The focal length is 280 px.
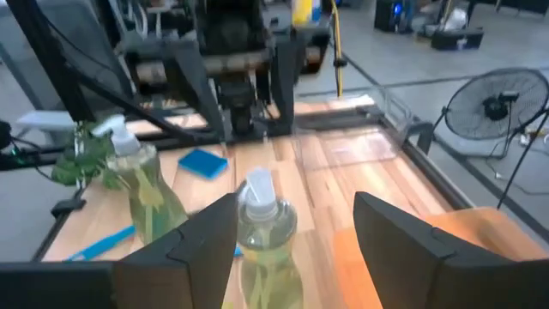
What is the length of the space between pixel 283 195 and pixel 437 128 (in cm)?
208.1

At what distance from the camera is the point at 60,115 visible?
1.030 m

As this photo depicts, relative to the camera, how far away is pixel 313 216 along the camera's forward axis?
50.3 centimetres

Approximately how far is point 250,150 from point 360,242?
1.950 ft

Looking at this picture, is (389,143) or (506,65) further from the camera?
(506,65)

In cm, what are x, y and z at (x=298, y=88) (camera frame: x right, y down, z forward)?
(29.4, -74.3, 307.0)

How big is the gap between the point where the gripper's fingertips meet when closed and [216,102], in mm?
135

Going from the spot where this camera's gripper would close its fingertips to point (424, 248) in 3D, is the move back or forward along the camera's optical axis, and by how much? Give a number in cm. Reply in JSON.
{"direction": "back", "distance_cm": 4.4}

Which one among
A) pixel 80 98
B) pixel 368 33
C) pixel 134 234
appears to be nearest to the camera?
pixel 134 234

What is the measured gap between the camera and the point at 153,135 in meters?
0.738

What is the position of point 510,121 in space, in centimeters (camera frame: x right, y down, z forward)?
(151.4, -22.0, 174.7)

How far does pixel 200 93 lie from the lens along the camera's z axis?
0.708 ft

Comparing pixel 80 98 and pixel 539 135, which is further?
pixel 539 135

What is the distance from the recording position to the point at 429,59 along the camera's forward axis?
11.306 ft

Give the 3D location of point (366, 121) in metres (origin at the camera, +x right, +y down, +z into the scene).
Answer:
(0.250, -0.092, 0.735)

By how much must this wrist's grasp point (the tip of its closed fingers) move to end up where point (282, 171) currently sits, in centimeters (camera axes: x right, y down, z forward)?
(1.2, 1.5, 50.3)

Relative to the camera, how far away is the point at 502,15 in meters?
4.713

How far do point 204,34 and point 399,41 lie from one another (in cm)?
461.9

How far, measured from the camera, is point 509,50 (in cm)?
347.4

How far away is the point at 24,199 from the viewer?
2.014 feet

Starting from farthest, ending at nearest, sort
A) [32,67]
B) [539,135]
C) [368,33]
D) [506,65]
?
[368,33] → [506,65] → [539,135] → [32,67]

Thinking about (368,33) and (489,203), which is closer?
(489,203)

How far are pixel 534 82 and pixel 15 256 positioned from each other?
2.357 m

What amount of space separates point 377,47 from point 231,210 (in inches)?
175.69

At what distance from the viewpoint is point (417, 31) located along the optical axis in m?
4.164

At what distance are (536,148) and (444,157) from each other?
25.39 inches

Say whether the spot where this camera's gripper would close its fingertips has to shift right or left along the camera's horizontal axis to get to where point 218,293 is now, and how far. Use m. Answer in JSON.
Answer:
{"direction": "left", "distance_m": 0.026}
